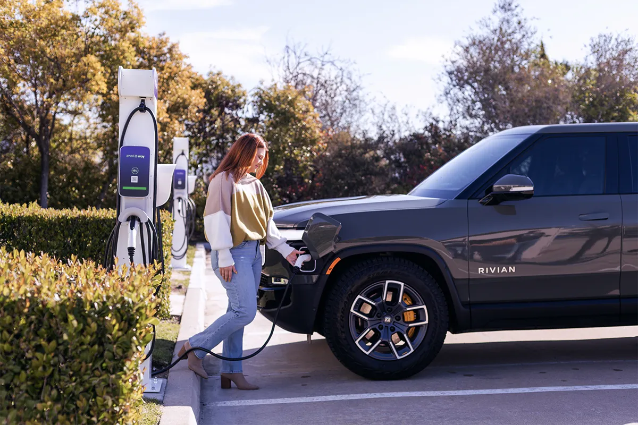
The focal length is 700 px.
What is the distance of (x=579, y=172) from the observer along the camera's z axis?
213 inches

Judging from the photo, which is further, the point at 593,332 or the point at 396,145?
the point at 396,145

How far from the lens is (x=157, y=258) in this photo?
4801 millimetres

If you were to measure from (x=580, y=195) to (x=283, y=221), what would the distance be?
229 cm

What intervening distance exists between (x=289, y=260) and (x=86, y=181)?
12.4 meters

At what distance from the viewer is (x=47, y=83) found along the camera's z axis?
13.8m

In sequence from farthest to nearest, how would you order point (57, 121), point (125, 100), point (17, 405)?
1. point (57, 121)
2. point (125, 100)
3. point (17, 405)

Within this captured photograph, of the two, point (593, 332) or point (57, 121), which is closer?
point (593, 332)

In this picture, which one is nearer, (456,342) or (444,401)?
(444,401)

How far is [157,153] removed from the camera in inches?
187

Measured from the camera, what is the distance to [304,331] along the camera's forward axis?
509cm

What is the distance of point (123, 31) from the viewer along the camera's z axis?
596 inches

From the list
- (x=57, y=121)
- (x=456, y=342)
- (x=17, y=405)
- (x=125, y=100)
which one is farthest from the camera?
(x=57, y=121)

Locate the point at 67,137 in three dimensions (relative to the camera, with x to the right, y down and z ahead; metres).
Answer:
(-5.97, -1.78, 16.53)

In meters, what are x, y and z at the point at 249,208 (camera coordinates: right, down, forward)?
(-0.48, -0.03, 4.77)

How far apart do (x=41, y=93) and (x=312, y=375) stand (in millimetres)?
10843

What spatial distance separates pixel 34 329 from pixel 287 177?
1459cm

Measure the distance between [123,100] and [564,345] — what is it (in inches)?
178

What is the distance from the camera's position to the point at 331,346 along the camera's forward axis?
16.6 ft

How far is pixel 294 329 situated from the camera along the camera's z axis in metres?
5.09

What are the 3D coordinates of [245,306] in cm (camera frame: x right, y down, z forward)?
(-50, 65, 479)

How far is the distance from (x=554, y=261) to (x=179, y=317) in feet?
13.1

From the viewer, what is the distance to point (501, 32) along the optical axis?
19031 millimetres
